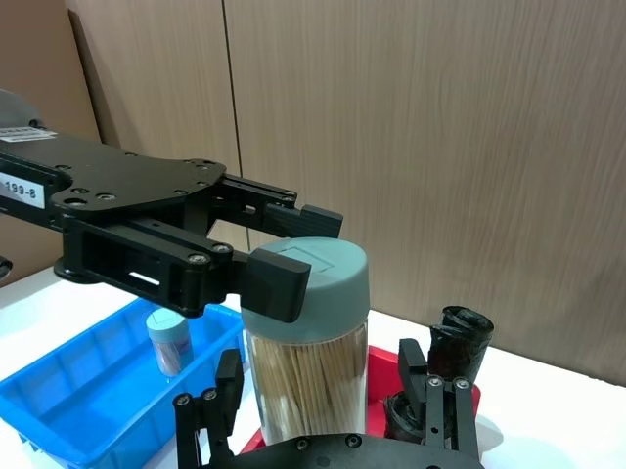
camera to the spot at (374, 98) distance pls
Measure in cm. Maybe 51.4 cm.
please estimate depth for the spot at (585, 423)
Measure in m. 0.440 m from the camera.
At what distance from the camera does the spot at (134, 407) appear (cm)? Approximately 47.4 cm.
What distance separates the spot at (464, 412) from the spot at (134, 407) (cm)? 48.0 cm
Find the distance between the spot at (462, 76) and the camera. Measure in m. Estimated at 0.449 m.
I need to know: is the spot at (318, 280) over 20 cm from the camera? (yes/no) No.
